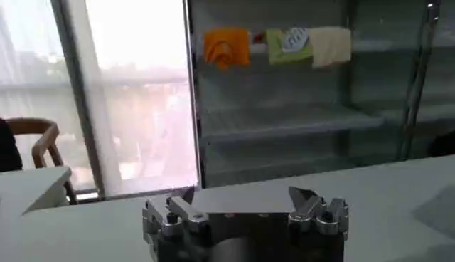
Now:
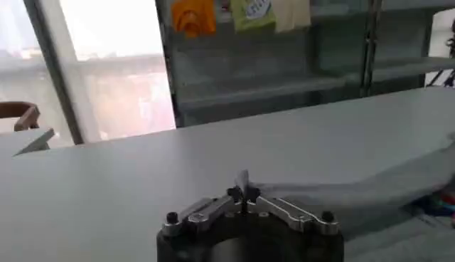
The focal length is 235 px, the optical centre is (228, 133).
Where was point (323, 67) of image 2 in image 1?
[355, 100]
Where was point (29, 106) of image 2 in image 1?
[50, 124]
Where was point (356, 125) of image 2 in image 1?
[437, 212]
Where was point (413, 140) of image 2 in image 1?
out of view
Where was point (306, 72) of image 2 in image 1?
[337, 105]
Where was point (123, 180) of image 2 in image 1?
out of view
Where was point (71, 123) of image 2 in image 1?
[89, 141]
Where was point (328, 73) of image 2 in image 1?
[363, 109]
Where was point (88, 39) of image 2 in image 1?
[114, 59]
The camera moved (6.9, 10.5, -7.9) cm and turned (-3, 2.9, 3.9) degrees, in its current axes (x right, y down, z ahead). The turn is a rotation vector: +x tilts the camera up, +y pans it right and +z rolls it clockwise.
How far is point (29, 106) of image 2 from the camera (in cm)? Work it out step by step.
Match in image 1: (50, 124)
Lens distortion: small
With the camera's turn undone = (50, 124) rotated by (3, -2.9, -3.9) degrees = (29, 124)
Parallax in y = 124 - 106 = 18 px
Pixels from centre = 124 - 133 = -9 px
Depth = (focal length * move down - pixels from centre * move ahead) / parallax = (235 * 10.5 - (-9) * (-7.9)) / 18 = (2467.5 - 71.1) / 18 = 2396.4 / 18 = 133.1 cm
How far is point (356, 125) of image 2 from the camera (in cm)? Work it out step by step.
Match in image 1: (437, 212)
Lens distortion: small
With the camera's turn undone = (437, 212) rotated by (3, -2.9, -3.9) degrees = (418, 182)
Parallax in x = 418 - 356 = 62 px
Pixels from centre = 418 - 228 = 190 px
Depth = (focal length * move right - pixels from centre * move ahead) / parallax = (235 * 6.9 - 190 * (-7.9)) / 62 = (1621.5 - (-1501)) / 62 = 3122.5 / 62 = 50.4 cm
